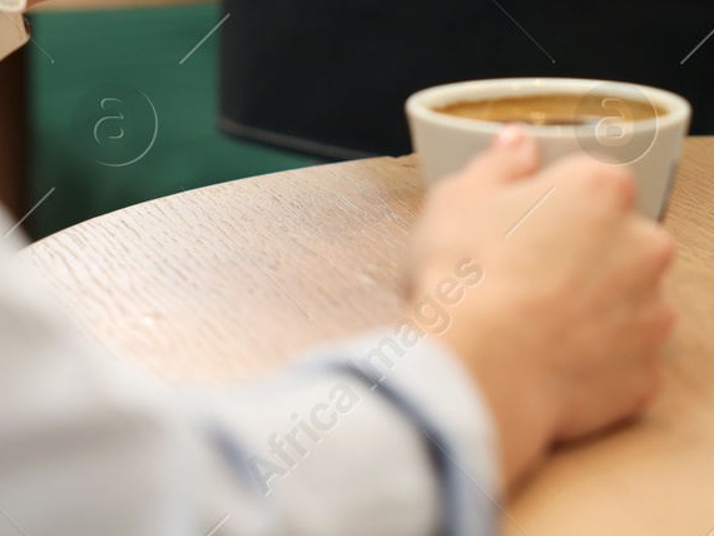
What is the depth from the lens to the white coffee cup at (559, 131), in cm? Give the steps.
Edges: (406, 113), (679, 154)
Real size across the view ≈ 11.3 cm
Size in the image = √((679 − 406)² + (154 − 113)²) = 276 px
Focal length ≈ 5070 px
Depth = focal length × real size ÷ size in the image = 5070 × 11.3 ÷ 276 = 207.6 cm
